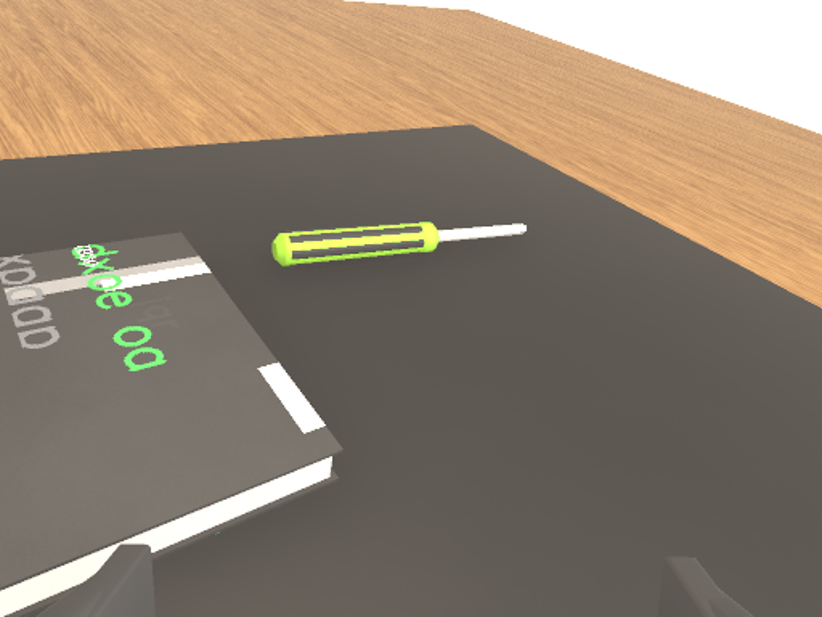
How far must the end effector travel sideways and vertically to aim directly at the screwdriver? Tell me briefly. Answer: You'd go 0.7 in to the left and 2.2 in up.
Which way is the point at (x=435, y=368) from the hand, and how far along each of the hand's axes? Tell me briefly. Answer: Looks like 0.4 in to the right, 0.6 in up and 3.9 in forward.
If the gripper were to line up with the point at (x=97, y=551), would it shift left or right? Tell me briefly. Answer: Easy: left.
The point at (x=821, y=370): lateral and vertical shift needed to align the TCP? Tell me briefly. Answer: The offset is 6.8 in to the right and 0.1 in up.
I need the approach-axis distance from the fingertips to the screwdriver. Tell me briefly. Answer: That'd be 6.1 in.
